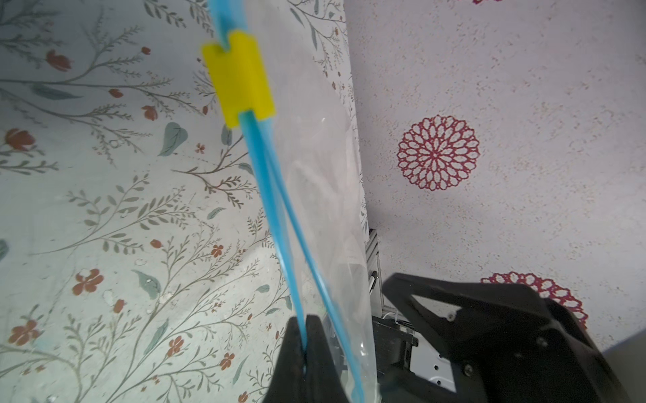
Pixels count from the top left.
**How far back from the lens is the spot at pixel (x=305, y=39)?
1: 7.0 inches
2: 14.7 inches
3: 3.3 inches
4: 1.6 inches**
2

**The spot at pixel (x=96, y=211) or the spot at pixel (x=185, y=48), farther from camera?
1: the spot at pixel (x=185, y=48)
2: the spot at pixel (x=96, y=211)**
1

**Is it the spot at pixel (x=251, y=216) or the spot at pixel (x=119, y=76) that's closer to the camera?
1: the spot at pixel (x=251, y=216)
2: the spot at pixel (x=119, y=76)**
2

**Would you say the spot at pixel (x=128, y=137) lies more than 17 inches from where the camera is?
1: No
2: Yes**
1

